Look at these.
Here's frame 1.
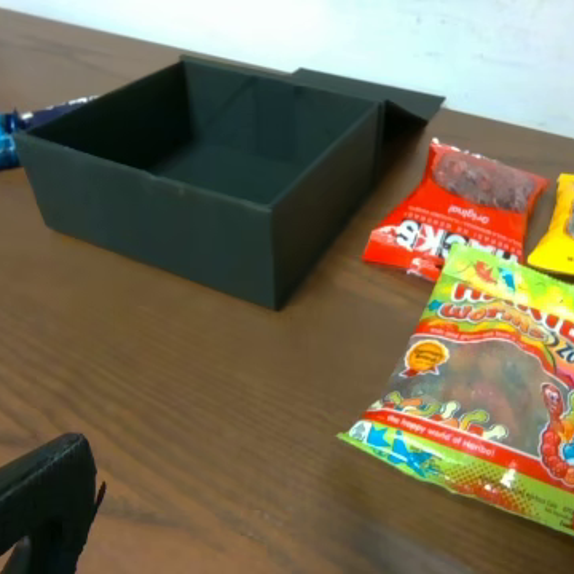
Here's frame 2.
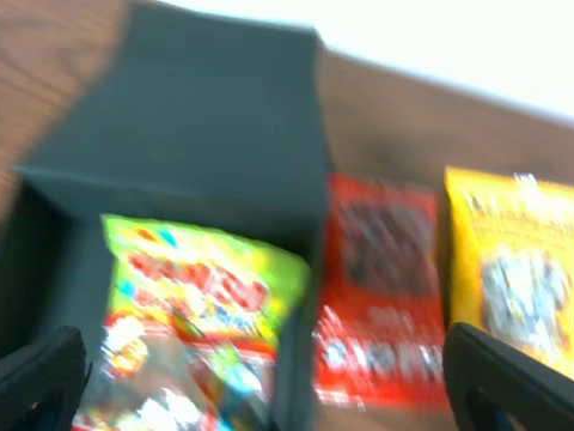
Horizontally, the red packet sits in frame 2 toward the right.
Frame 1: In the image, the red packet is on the right.
